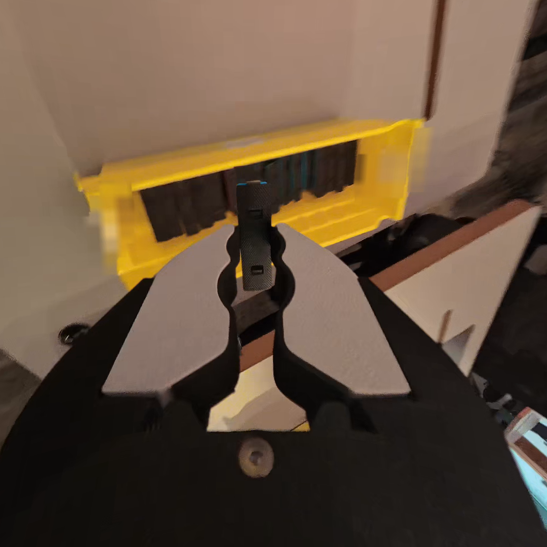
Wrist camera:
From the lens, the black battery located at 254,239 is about 5.4 in away.
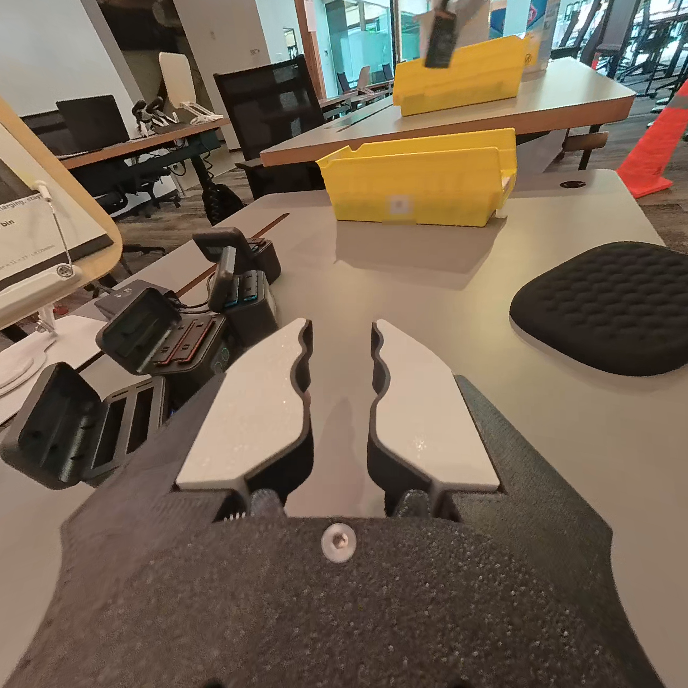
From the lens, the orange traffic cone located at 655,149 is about 66.8 in away.
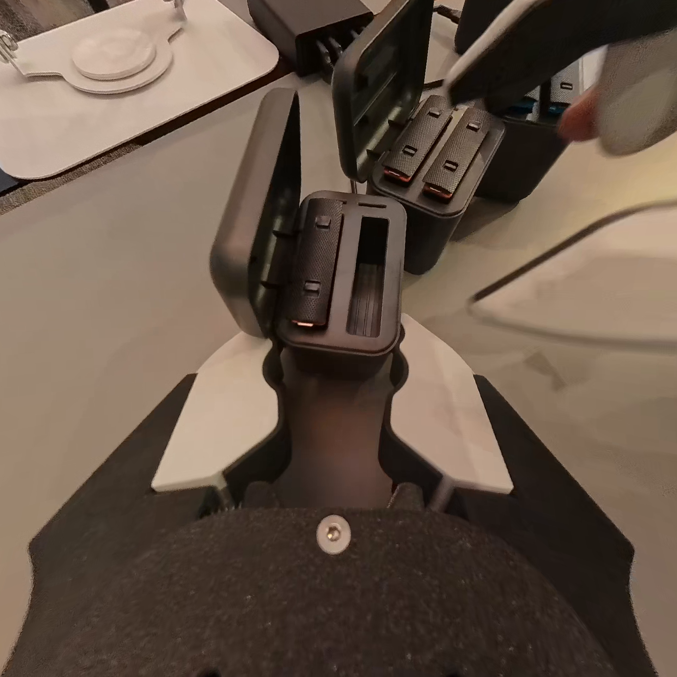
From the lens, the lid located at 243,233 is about 2.8 in away.
